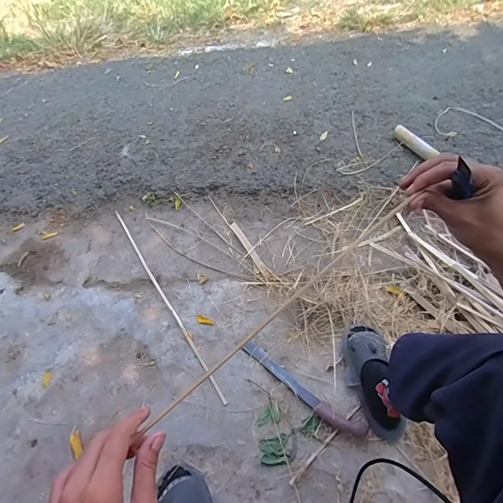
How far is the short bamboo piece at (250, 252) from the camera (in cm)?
119.1
